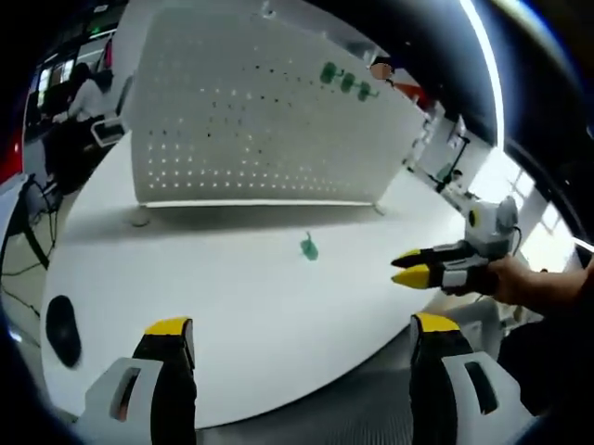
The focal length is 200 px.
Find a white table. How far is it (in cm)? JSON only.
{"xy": [213, 287], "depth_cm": 25.6}
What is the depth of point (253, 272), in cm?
30.3
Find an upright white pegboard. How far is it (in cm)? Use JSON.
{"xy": [251, 120], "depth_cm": 29.9}
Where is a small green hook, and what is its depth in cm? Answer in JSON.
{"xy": [308, 247], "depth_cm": 38.1}
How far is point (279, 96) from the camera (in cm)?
28.7
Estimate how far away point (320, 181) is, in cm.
48.0
